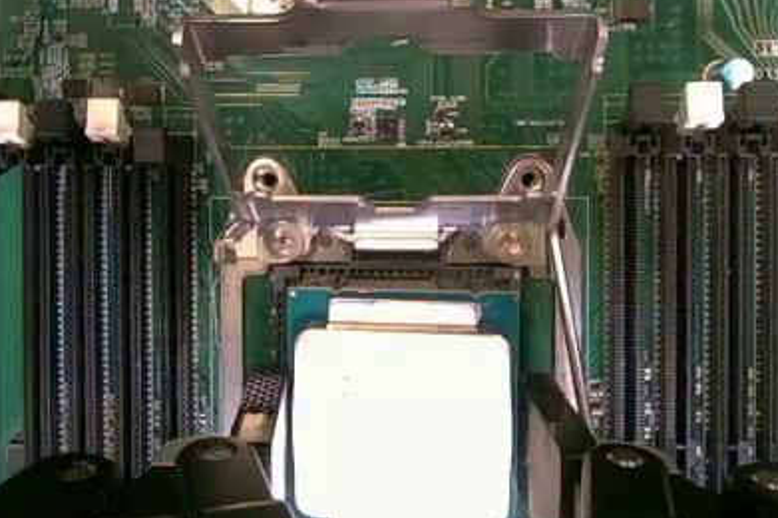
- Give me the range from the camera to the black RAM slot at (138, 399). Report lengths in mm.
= 169
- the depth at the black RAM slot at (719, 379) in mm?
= 158
